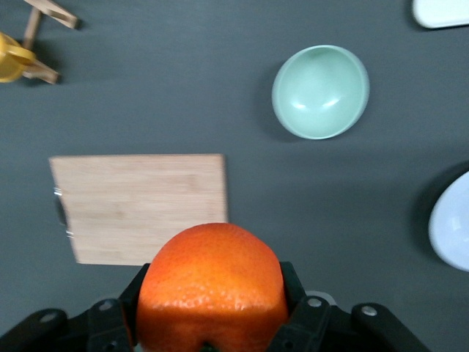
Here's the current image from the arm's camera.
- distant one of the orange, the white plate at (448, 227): the white plate
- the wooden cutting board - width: 33 centimetres
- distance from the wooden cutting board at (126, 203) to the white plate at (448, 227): 60 centimetres
